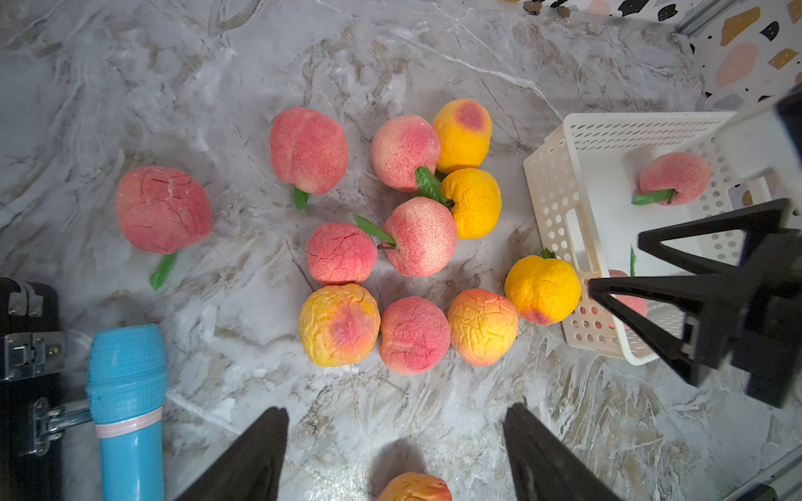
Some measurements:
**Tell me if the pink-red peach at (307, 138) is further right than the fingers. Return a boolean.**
false

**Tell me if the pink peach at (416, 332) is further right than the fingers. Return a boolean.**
true

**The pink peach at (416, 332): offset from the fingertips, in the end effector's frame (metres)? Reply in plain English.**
Move 0.017 m right, 0.071 m down and 0.124 m forward.

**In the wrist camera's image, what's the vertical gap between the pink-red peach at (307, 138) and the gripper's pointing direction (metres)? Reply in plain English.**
Just 0.067 m up.

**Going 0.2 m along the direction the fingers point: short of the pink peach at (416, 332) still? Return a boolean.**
false

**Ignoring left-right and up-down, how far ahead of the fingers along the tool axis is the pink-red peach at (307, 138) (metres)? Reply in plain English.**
Around 0.194 m to go.

